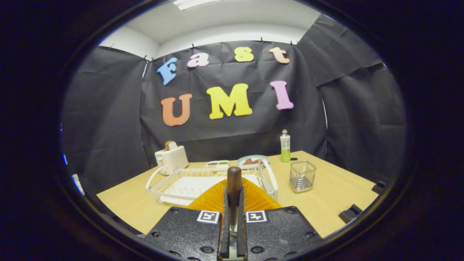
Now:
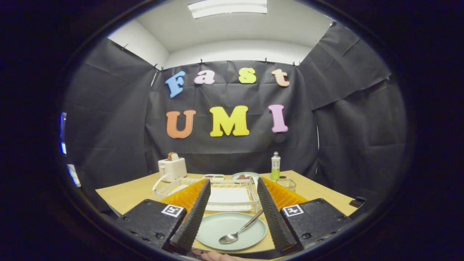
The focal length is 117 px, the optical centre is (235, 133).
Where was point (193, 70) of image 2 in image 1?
[184, 55]
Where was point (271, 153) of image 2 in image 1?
[279, 132]
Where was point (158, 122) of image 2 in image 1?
[154, 111]
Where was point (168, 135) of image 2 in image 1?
[165, 123]
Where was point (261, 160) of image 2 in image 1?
[267, 141]
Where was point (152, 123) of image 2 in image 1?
[147, 114]
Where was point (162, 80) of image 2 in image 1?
[153, 69]
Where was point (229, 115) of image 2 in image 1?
[228, 94]
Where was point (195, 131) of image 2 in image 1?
[193, 115]
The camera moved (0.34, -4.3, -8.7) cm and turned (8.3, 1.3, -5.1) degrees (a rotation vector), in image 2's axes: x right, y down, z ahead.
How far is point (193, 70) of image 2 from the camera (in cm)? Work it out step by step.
Same point in image 1: (184, 55)
Lens distortion: too large to triangulate
Depth ≈ 107.7 cm
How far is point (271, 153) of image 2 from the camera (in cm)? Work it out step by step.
Same point in image 1: (279, 132)
Lens distortion: small
With the camera's turn undone = (279, 132) rotated by (-8.3, -1.3, 5.1) degrees = (276, 153)
Disparity in x = 276 - 271 = 5 px, too small to triangulate
Depth ≈ 96.6 cm
